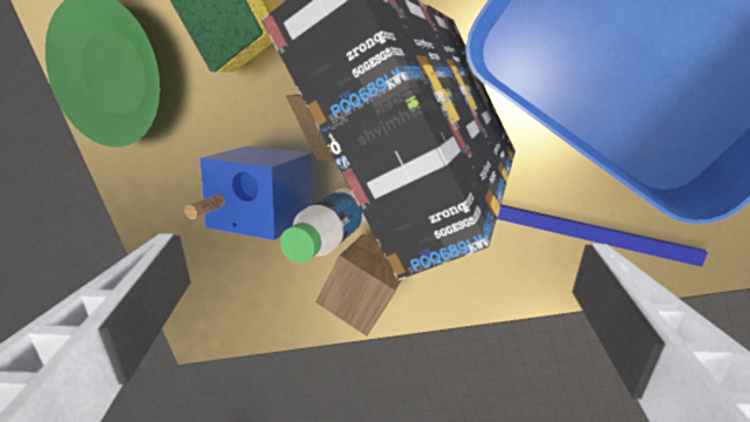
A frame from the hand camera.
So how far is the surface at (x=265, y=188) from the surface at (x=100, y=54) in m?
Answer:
0.28
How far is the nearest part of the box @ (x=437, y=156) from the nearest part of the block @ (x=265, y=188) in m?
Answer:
0.13
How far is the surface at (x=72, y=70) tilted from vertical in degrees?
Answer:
63
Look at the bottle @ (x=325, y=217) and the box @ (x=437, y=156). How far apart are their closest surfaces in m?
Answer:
0.10
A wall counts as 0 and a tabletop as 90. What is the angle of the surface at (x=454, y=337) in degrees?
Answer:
90
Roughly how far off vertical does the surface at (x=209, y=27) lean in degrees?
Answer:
90
